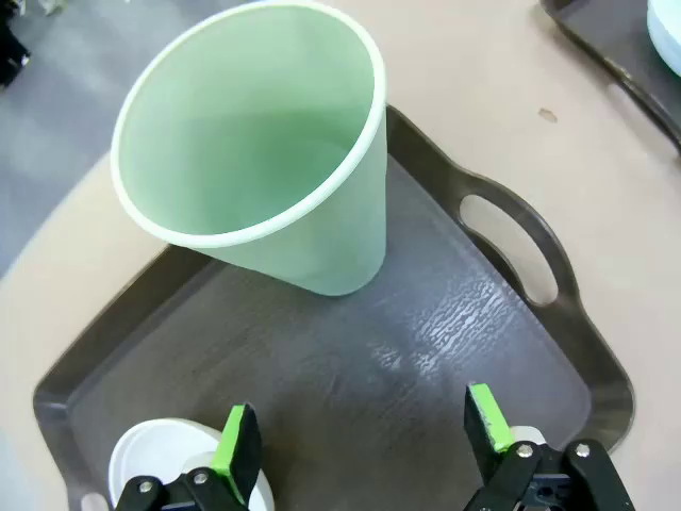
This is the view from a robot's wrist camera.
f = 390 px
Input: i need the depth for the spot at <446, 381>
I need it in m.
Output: 0.226m
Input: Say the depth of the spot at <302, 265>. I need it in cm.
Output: 13.8cm
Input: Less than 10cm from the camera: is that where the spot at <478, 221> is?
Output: no
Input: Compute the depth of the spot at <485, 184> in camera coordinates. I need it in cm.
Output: 23.8cm
